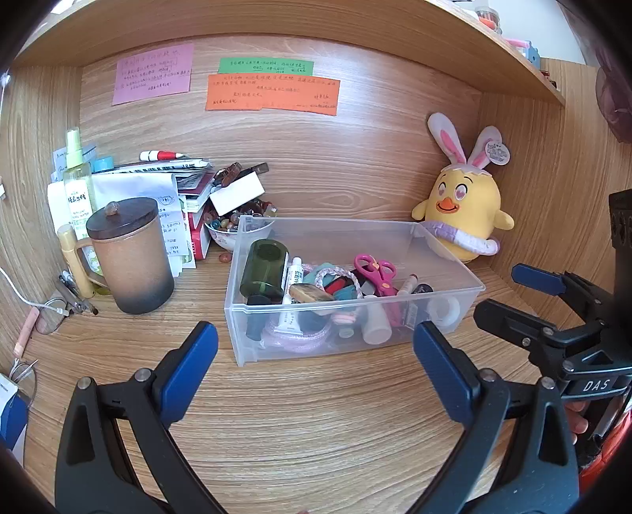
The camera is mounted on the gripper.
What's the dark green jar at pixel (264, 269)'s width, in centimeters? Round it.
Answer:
The dark green jar at pixel (264, 269) measures 4 centimeters across.
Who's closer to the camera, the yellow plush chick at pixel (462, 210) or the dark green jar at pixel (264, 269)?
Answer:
Of the yellow plush chick at pixel (462, 210) and the dark green jar at pixel (264, 269), nearest the camera position is the dark green jar.
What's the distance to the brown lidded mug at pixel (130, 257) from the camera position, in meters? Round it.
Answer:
The camera sees the brown lidded mug at pixel (130, 257) at a depth of 0.19 meters.
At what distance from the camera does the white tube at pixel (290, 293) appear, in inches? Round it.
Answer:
The z-distance from the camera to the white tube at pixel (290, 293) is 8 inches.
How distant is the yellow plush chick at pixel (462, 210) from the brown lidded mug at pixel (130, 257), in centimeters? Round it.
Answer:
The brown lidded mug at pixel (130, 257) and the yellow plush chick at pixel (462, 210) are 46 centimeters apart.
